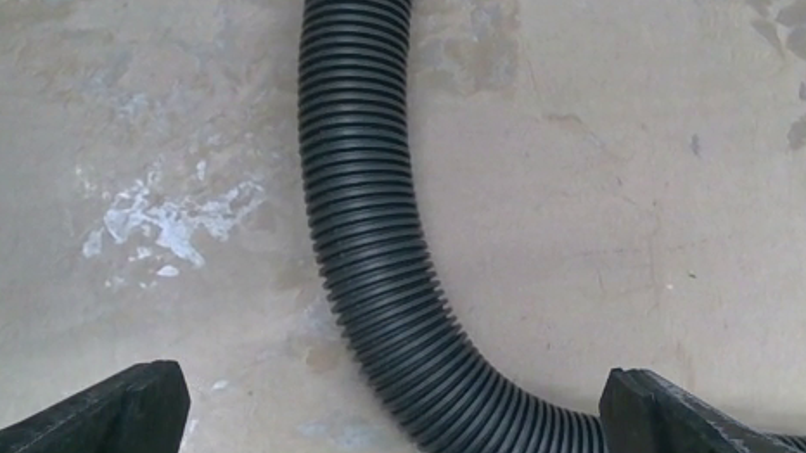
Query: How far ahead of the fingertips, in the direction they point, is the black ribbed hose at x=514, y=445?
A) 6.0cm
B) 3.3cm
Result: A)
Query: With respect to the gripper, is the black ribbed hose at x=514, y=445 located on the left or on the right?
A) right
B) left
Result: A)
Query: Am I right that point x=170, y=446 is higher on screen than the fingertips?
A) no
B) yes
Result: A)
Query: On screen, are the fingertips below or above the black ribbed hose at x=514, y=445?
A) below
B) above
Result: B)
